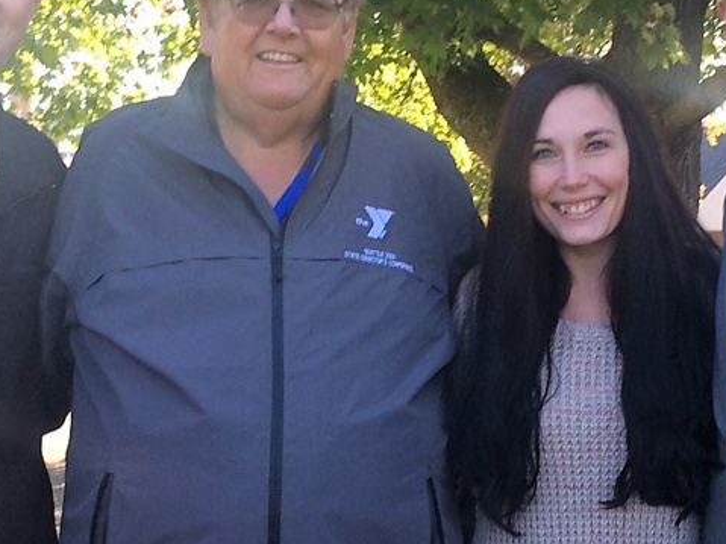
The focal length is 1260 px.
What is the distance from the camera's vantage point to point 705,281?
9.57 feet

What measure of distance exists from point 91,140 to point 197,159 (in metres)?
0.37

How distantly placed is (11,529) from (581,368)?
4.21 feet

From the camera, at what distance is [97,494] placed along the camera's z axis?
2.62 metres

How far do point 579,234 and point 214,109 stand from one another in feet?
2.91

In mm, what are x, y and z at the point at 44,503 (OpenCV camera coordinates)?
(-705, 513, 2825)

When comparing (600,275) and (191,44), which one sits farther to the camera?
(191,44)

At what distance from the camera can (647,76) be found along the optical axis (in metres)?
7.19

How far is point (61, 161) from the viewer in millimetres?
2944

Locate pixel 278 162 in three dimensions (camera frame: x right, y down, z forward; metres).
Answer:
(-0.19, -0.25, 2.89)

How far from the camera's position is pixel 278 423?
2561mm

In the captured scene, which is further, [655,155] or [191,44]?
[191,44]

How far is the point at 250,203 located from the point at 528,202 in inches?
26.2

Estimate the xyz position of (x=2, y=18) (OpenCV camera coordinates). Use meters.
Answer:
(-0.78, -0.55, 2.73)

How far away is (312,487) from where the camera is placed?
101 inches

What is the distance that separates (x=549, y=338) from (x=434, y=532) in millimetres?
512

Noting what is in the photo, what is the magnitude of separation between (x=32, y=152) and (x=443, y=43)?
3695mm

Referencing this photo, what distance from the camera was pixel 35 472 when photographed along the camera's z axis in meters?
2.78

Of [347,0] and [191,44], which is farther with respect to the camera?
[191,44]

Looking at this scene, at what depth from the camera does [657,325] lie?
2.82 meters

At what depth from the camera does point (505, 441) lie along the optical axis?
2.72 m
